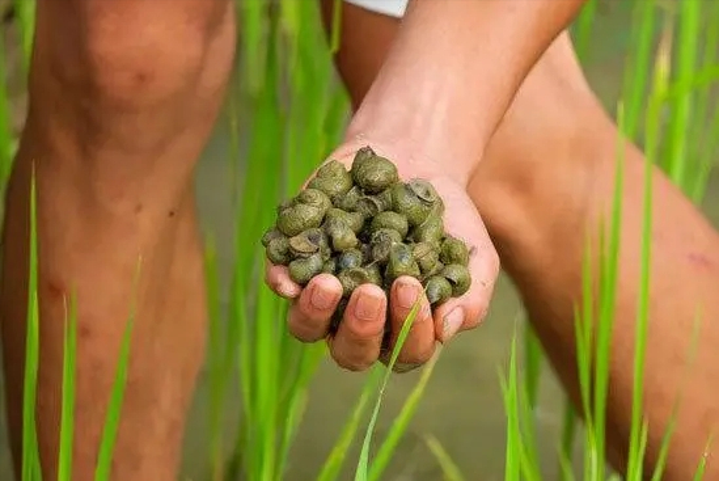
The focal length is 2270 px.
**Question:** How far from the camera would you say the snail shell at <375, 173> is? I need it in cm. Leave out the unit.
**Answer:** 107.9

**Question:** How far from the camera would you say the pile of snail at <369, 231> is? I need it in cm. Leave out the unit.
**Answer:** 108.5

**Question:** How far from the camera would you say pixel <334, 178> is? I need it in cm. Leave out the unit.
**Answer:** 109.2

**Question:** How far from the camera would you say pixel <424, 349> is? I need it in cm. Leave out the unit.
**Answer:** 105.2

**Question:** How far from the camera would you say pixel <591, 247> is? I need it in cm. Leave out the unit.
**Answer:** 127.8

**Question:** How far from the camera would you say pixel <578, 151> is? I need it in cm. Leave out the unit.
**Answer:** 128.9

